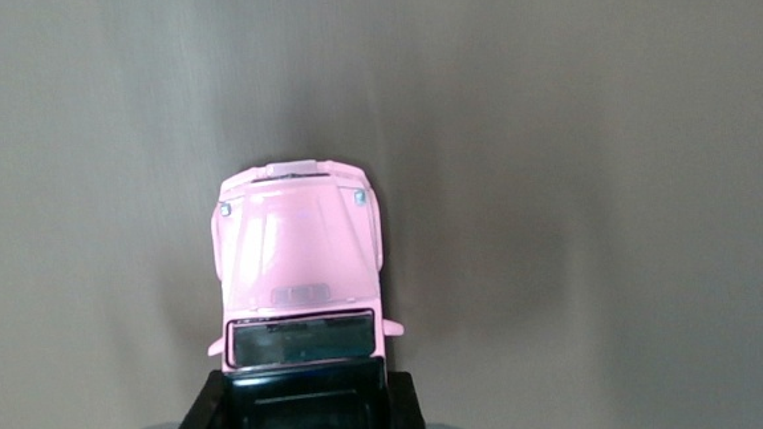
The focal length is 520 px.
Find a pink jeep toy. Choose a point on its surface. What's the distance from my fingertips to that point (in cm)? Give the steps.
Where the fingertips would meet: at (310, 396), depth ~ 16.4 cm
Pink jeep toy: at (295, 223), depth ~ 15.3 cm
Forward = object depth - fingertip depth = 15.3 - 16.4 = -1.1 cm
Right of the fingertips ~ -0.4 cm
Down from the fingertips ~ -5.6 cm
Distance = sqrt(forward**2 + right**2 + down**2) = sqrt((-1.1)**2 + (-0.4)**2 + (-5.6)**2) = 5.7 cm
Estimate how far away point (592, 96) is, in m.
0.171
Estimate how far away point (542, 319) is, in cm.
18.1
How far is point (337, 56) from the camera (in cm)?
16.6
